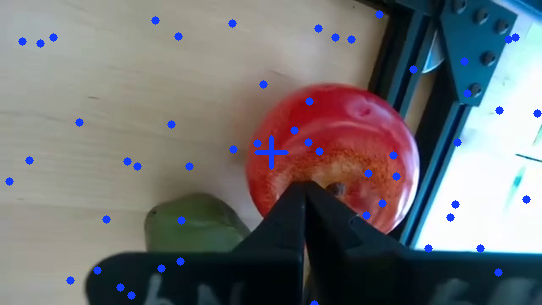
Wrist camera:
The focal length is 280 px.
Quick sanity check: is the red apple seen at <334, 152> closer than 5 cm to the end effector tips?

yes

